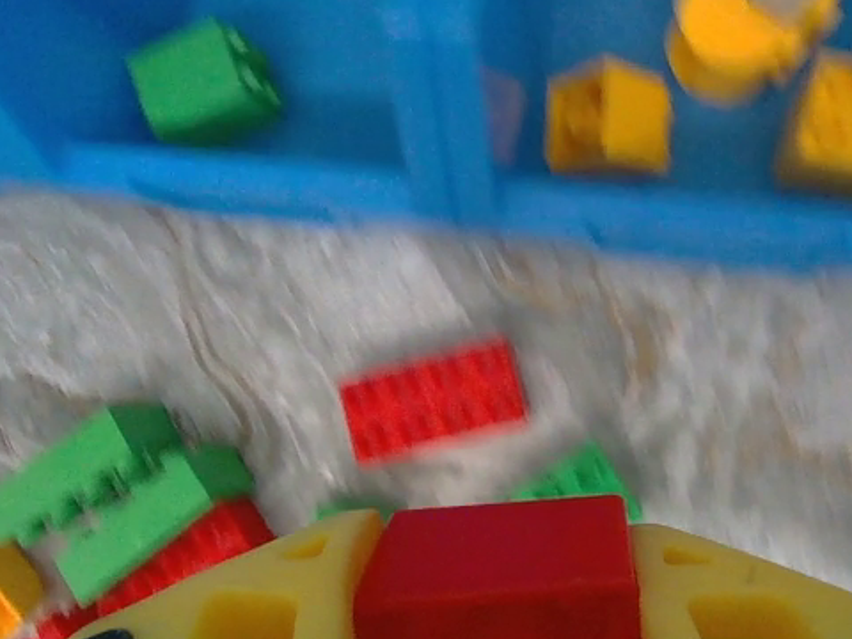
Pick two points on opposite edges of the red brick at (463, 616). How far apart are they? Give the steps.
Actual span ≈ 2.7 cm
Endpoints: (356, 623), (637, 606)
Span in the image = √((637 − 356)² + (623 − 606)²) = 282 px
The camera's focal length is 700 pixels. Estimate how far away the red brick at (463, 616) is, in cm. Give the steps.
Distance from the camera = focal length × actual span / span in the image = 700 × 2.7 / 282 = 6.7 cm
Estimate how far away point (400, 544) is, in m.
0.08
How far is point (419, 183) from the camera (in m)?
0.20
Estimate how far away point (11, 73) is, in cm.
20.7
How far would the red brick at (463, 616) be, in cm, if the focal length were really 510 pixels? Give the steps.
Distance from the camera = focal length × actual span / span in the image = 510 × 2.7 / 282 = 4.9 cm
